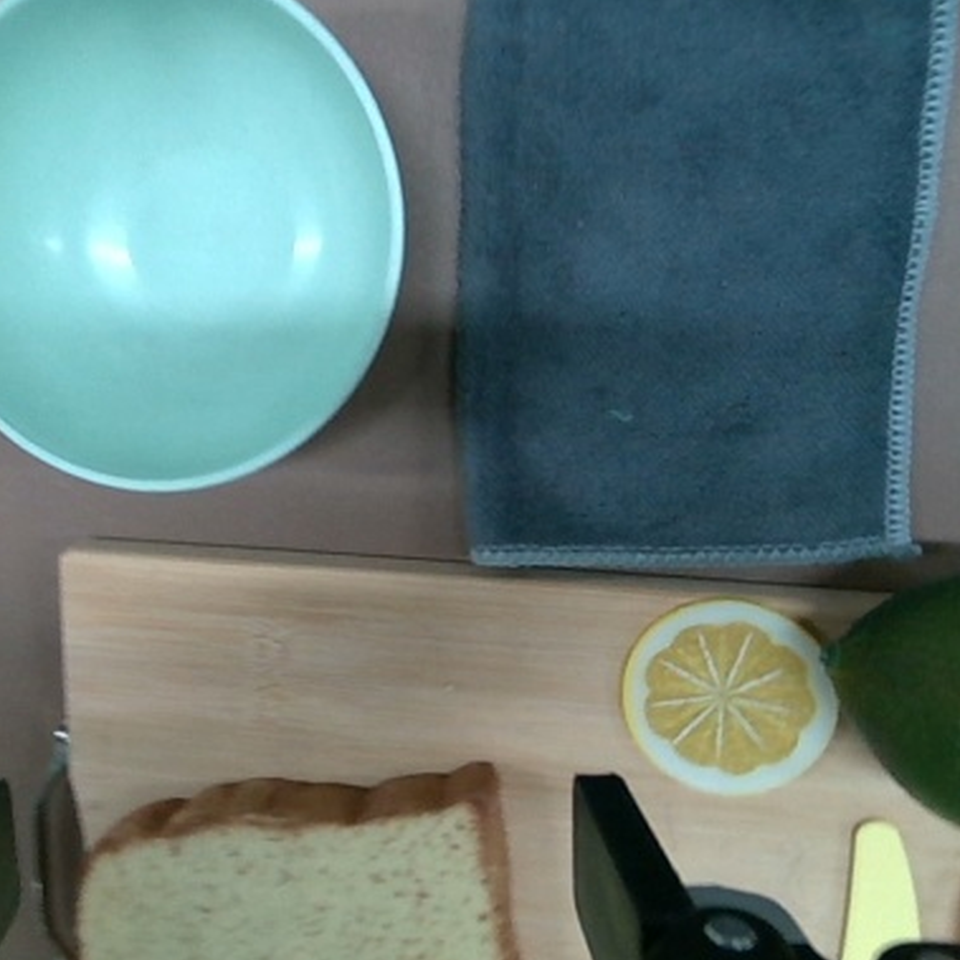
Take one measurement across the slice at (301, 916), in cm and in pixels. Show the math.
True size ≈ 13.9 cm
Edges: (79, 934), (506, 901)
Size in pixels = √((506 - 79)² + (934 - 901)²) = 428 px
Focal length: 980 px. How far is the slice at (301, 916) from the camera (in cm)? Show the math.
Depth = focal length × true size / size in pixels = 980 × 13.9 / 428 = 31.8 cm
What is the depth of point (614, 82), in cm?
26.3
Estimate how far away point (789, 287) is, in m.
0.27
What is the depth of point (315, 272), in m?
0.27
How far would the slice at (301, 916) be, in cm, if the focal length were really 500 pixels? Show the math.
Depth = focal length × true size / size in pixels = 500 × 13.9 / 428 = 16.2 cm
